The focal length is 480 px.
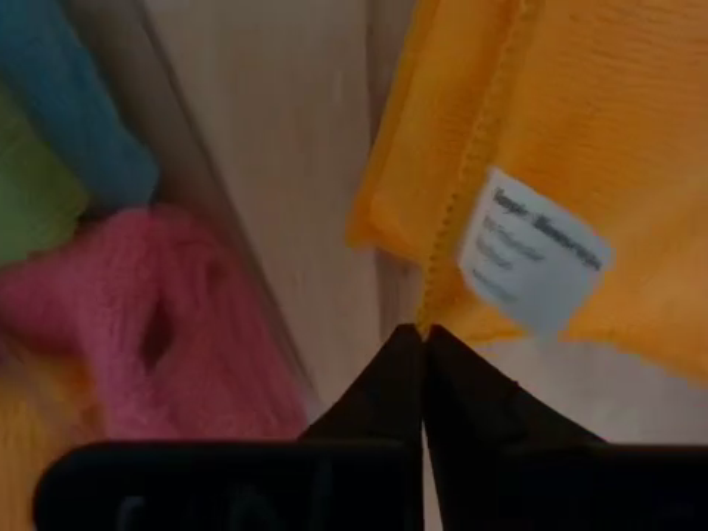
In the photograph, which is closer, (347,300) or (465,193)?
(465,193)

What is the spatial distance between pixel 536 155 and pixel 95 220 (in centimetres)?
11.0

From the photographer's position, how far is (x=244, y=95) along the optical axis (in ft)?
0.441

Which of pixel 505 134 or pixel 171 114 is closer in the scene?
pixel 505 134

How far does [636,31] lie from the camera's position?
103mm

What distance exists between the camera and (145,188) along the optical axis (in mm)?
134

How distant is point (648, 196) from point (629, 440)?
0.319 feet

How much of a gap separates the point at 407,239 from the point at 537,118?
4.9cm

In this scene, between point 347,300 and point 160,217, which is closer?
point 160,217

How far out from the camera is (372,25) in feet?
0.383

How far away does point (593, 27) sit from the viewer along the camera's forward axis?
0.105 metres

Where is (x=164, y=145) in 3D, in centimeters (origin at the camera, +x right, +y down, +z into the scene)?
(-5.7, -3.6, 14.8)

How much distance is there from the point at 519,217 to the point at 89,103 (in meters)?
0.113

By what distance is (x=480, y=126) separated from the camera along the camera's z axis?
12.1 cm

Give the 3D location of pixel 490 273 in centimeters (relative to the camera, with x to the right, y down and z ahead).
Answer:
(3.8, 0.2, 13.2)

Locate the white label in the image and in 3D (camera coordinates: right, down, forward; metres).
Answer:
(528,254), at (0.047, -0.003, 0.126)

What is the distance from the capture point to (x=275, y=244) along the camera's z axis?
15.8cm

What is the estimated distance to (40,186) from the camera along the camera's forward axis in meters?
0.104
